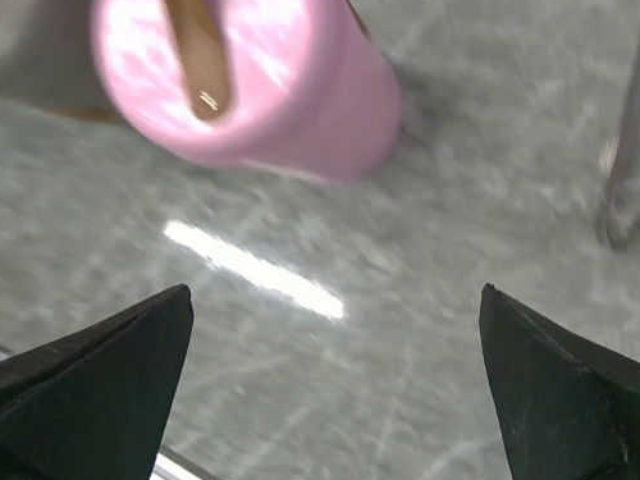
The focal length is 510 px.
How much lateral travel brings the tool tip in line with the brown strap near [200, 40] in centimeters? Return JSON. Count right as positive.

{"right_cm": -5.5}

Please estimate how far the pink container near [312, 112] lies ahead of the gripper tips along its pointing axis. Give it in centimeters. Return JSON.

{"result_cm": 9.3}

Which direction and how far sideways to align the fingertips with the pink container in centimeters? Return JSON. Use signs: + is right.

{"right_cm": -1.1}

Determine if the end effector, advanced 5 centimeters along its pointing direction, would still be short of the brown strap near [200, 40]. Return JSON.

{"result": true}

